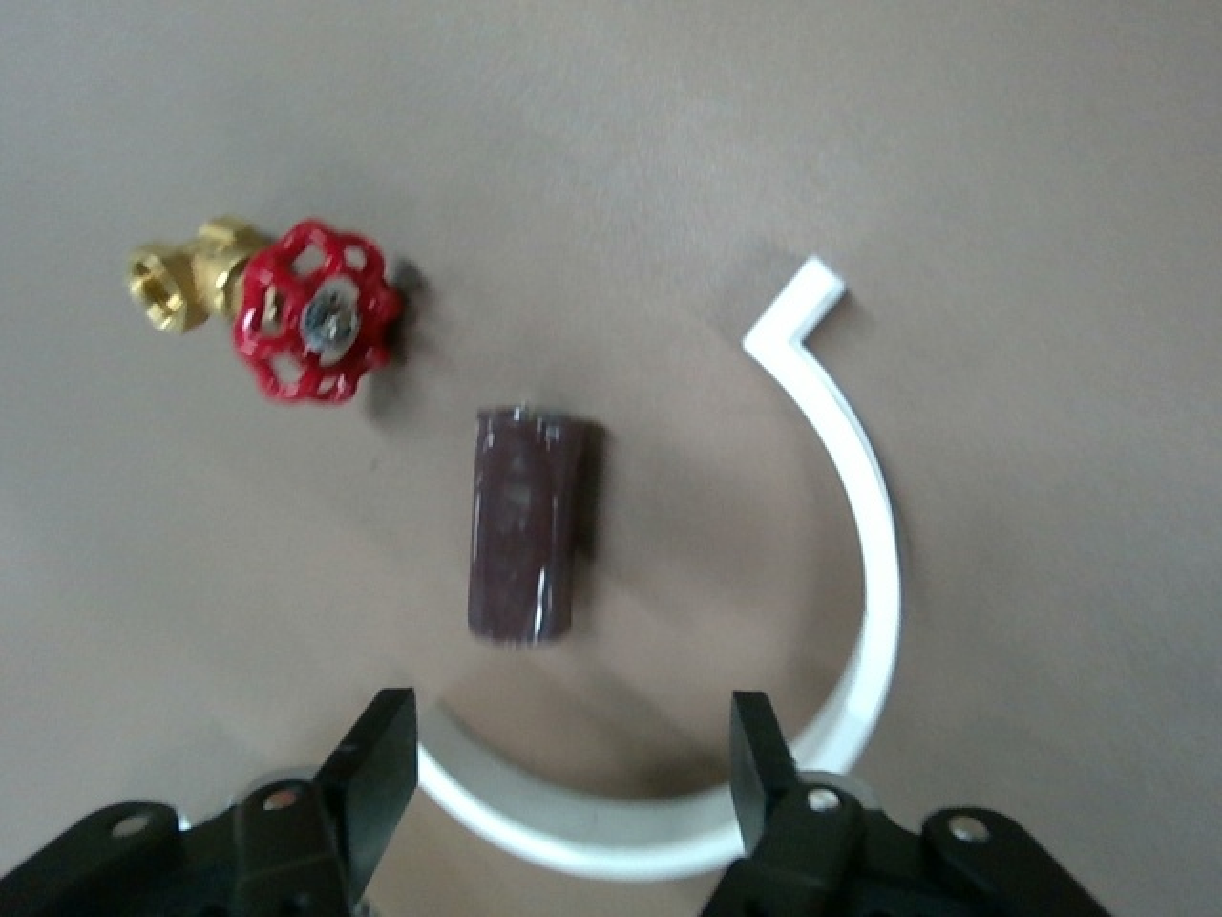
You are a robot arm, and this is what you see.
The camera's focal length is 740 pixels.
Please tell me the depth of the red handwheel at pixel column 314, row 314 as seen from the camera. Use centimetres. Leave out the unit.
19.0
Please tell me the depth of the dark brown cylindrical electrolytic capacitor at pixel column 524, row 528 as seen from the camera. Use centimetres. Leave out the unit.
19.7
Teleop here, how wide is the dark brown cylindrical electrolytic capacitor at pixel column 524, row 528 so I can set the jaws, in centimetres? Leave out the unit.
2.8
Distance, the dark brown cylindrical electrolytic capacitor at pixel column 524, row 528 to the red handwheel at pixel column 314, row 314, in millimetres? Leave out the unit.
77
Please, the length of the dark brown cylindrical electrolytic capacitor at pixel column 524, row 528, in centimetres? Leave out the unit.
6.3
